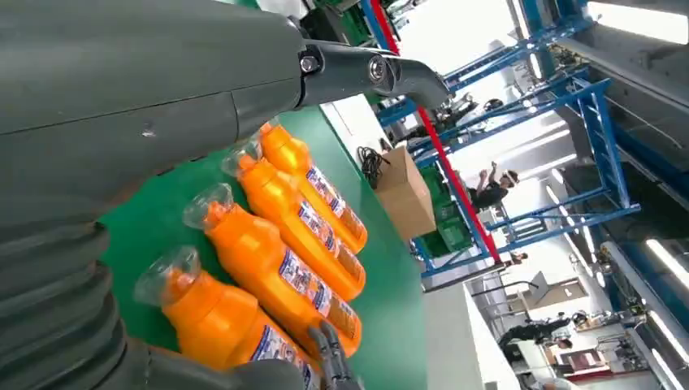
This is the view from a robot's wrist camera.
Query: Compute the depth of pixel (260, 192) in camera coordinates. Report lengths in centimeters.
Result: 45.4 cm
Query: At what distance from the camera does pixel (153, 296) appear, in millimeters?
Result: 288 mm
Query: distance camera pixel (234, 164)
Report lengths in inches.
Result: 17.9 in
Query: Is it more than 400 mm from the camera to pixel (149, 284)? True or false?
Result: False
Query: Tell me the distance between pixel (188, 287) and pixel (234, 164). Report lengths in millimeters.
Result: 199 mm
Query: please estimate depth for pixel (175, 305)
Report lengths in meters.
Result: 0.290 m
